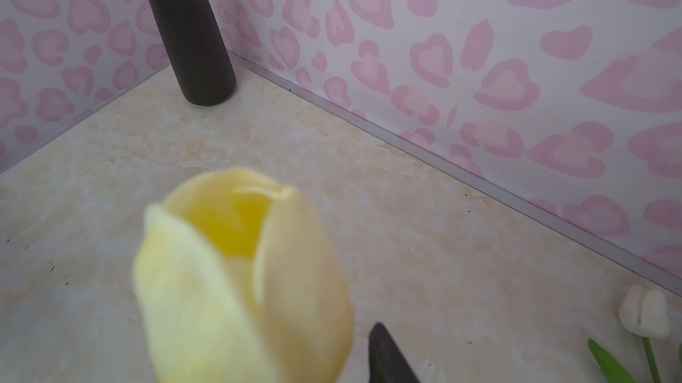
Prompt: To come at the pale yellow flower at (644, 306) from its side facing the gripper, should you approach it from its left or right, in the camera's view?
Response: left

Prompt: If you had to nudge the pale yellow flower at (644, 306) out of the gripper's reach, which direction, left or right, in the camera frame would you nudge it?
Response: right

